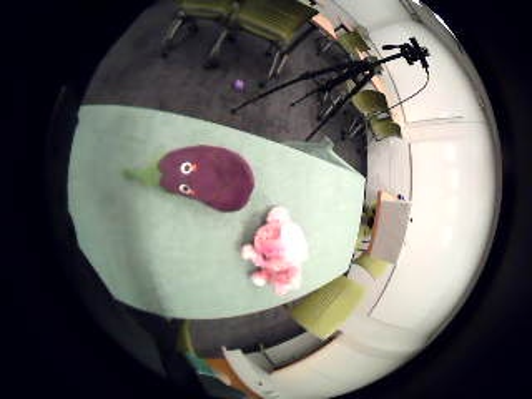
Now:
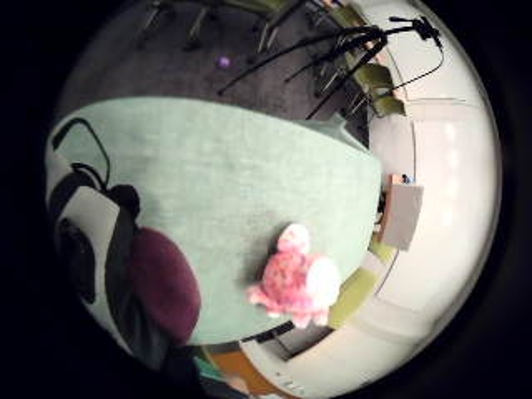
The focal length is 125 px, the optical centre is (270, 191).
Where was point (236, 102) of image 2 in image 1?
[246, 121]
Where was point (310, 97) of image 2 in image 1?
[311, 120]
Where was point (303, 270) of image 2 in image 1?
[279, 227]
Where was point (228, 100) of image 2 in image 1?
[239, 118]
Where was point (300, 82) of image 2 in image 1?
[304, 106]
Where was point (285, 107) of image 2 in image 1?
[288, 128]
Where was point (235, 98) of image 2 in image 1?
[245, 118]
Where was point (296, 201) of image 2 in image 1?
[281, 193]
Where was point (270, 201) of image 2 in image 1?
[264, 189]
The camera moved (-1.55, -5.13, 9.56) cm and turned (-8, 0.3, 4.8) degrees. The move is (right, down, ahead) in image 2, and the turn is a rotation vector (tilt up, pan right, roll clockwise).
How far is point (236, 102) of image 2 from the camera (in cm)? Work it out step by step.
In image 1: (246, 121)
Lens distortion: too large to triangulate
Estimated depth ≈ 77.0 cm
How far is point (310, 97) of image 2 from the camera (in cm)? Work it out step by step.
In image 1: (311, 120)
Lens distortion: too large to triangulate
Estimated depth ≈ 108.2 cm
